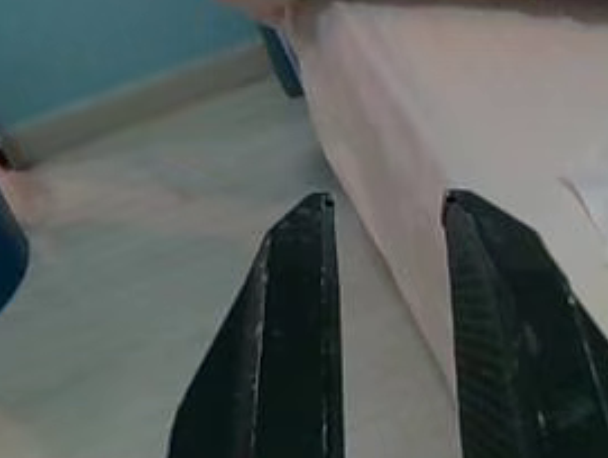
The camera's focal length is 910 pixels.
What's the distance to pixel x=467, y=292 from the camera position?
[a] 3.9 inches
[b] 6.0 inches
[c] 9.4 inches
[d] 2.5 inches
a
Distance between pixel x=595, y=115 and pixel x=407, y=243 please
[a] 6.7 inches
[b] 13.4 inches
a
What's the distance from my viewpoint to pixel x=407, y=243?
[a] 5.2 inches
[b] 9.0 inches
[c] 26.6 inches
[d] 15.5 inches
c
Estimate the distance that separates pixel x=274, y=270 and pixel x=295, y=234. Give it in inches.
0.3 inches
